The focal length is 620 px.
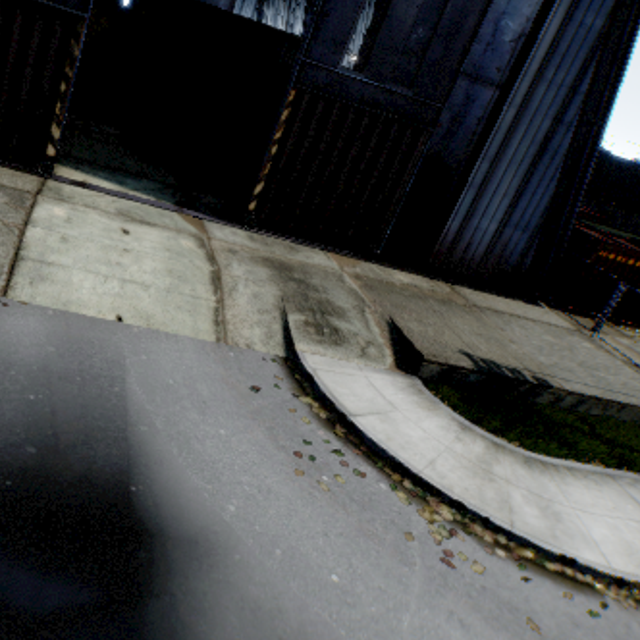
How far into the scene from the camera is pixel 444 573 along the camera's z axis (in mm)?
9578

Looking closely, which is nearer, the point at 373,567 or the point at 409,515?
the point at 373,567

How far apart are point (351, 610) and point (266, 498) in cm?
186

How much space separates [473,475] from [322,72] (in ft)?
36.0

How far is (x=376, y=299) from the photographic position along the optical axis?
17.0 m

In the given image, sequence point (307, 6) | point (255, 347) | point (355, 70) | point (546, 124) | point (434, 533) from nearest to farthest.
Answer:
point (434, 533)
point (255, 347)
point (355, 70)
point (546, 124)
point (307, 6)

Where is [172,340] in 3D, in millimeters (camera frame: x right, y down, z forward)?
(-3012, 393, 12143)

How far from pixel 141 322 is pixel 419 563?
6.54m

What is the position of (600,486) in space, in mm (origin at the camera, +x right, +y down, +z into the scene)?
(5236, 3146, 13606)

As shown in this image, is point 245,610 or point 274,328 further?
point 274,328

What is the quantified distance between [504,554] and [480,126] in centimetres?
1291

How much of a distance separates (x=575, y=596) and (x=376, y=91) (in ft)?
42.1

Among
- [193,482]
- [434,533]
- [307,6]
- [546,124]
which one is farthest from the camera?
[307,6]

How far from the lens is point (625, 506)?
13.3m

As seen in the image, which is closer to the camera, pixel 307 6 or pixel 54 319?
pixel 54 319

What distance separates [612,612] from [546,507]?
1.85 m

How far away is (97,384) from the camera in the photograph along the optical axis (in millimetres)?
9846

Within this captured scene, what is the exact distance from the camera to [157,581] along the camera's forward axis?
7.19 meters

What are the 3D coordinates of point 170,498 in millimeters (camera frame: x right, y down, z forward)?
(-2080, 2405, 8397)

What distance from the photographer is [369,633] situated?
26.2 ft

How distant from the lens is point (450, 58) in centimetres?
1772

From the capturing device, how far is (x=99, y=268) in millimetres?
12623

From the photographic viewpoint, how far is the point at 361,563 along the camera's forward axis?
898 centimetres
